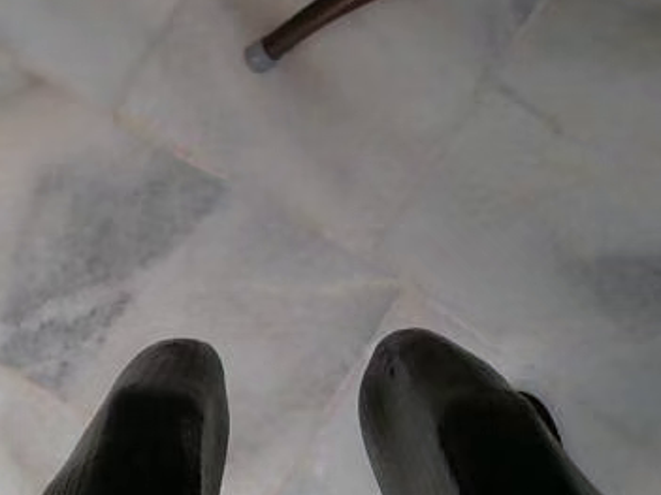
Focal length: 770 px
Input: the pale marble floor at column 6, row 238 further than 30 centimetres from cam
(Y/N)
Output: Y.
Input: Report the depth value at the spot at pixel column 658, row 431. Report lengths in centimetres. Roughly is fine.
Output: Depth: 66 centimetres.
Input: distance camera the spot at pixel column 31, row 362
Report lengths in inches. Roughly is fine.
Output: It's about 27 inches away.
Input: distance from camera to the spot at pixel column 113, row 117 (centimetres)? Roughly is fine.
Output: Its depth is about 74 centimetres.
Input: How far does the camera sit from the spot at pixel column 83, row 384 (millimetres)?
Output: I'd say 689 millimetres.
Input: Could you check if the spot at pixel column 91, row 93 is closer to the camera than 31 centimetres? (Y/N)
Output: N.
